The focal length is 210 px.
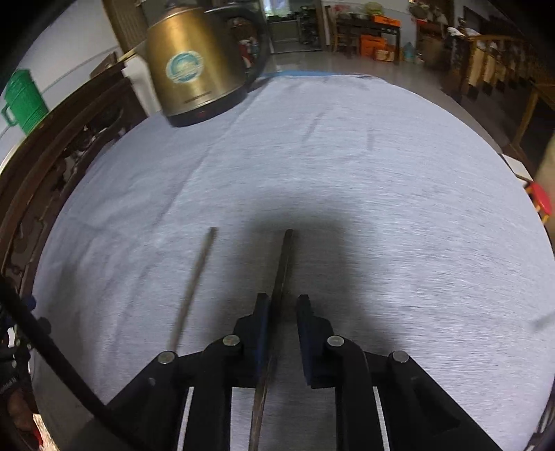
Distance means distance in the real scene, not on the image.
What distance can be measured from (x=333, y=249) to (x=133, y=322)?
15.6 centimetres

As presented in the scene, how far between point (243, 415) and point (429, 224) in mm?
177

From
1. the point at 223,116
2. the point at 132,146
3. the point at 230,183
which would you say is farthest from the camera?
the point at 132,146

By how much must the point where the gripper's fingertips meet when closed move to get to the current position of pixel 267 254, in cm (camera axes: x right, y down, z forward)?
(-1.0, -3.0, 0.9)

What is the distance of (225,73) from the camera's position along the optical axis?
22.2 centimetres

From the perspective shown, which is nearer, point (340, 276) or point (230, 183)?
point (340, 276)

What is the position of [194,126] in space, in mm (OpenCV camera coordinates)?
(-124, -170, 253)

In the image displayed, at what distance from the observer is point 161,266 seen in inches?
5.75

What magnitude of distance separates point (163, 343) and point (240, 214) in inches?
4.32

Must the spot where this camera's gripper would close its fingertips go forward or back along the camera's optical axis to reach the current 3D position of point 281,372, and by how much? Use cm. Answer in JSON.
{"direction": "back", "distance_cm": 2.7}

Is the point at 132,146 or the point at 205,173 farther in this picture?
the point at 132,146

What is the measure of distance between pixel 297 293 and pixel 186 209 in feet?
0.387

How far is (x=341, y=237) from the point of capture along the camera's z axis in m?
0.137

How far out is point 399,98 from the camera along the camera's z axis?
23.2 cm

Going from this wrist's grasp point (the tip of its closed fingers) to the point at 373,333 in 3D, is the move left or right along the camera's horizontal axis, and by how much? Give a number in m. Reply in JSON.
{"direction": "right", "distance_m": 0.051}

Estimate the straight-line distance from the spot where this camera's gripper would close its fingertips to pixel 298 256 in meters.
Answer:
0.031

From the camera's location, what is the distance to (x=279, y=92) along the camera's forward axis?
0.268 m

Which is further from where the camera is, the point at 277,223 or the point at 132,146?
the point at 132,146

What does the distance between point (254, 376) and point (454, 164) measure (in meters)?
0.249

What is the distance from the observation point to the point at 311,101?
0.781 ft

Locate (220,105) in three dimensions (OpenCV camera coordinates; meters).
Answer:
(-0.089, -0.203, 0.254)

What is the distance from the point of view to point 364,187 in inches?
6.07

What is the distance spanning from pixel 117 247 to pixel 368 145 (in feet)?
0.871

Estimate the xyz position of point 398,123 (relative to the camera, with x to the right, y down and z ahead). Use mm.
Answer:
(140, -144, 196)

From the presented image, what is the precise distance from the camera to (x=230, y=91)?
24.8 cm

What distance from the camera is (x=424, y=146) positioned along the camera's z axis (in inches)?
6.78

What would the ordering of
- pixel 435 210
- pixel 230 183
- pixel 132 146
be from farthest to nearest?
1. pixel 132 146
2. pixel 230 183
3. pixel 435 210
